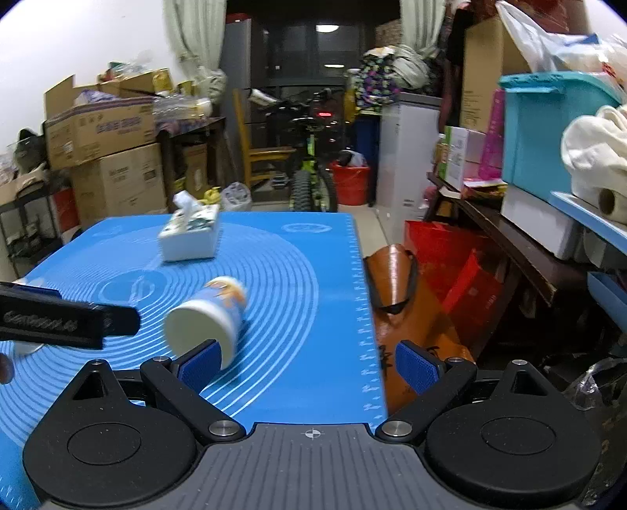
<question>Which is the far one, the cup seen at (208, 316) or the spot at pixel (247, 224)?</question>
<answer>The spot at pixel (247, 224).</answer>
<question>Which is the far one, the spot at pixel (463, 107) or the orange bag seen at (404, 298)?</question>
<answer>The spot at pixel (463, 107).</answer>
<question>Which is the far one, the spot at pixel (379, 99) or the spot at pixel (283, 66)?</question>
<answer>The spot at pixel (283, 66).</answer>
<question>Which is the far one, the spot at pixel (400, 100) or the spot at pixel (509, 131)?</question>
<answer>The spot at pixel (400, 100).</answer>
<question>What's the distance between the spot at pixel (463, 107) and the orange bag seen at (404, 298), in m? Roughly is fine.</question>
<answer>About 0.80 metres.</answer>
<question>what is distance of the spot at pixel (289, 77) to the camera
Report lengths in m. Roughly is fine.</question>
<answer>About 2.61 metres.</answer>
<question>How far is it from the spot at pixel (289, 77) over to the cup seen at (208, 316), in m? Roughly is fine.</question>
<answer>About 3.20 metres.</answer>
